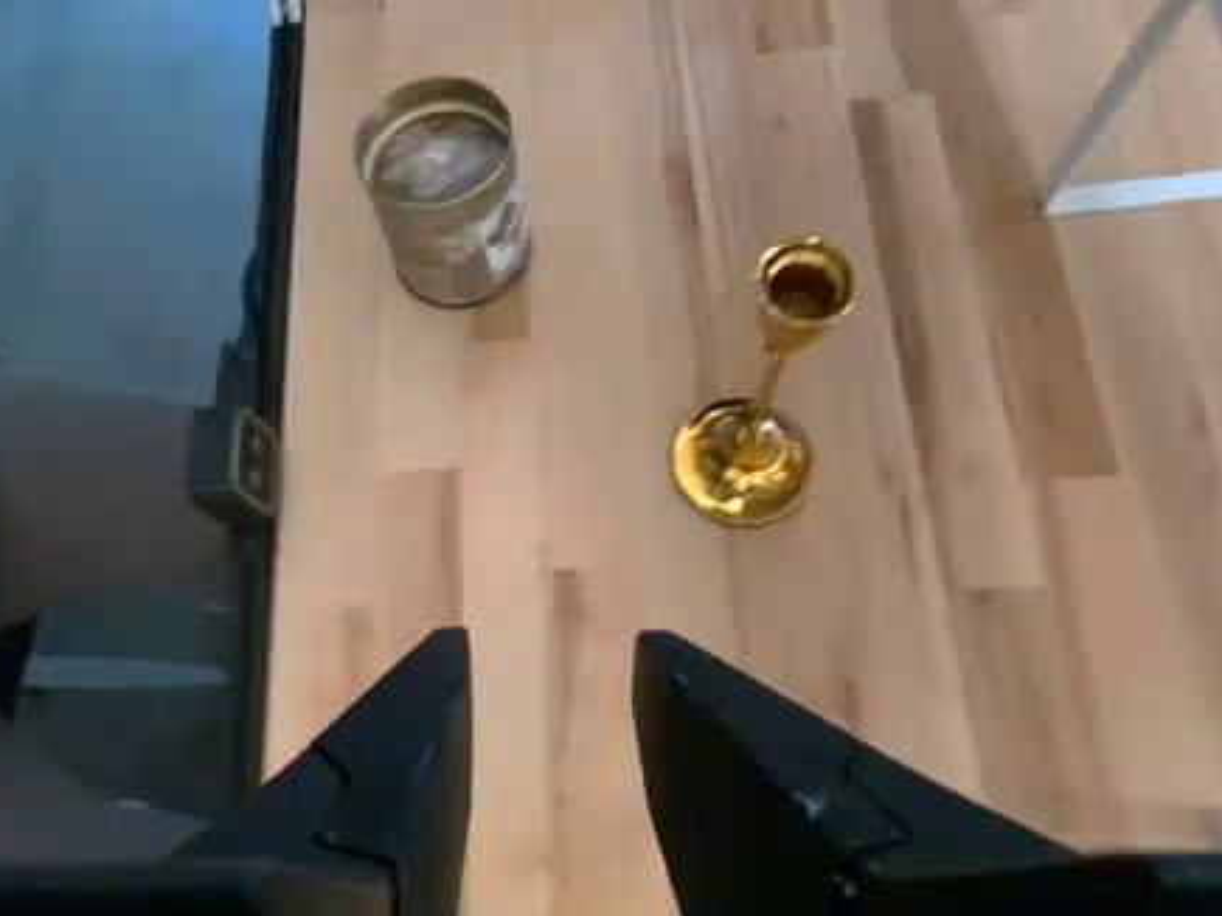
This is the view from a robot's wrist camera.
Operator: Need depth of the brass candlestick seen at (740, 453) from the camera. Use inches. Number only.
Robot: 17.1
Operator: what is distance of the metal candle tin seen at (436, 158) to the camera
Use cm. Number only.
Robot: 44.1
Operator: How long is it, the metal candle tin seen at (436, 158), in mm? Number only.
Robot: 110
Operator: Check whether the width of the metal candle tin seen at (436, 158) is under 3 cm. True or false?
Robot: false
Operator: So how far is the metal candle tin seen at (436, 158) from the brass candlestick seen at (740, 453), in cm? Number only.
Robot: 20.4
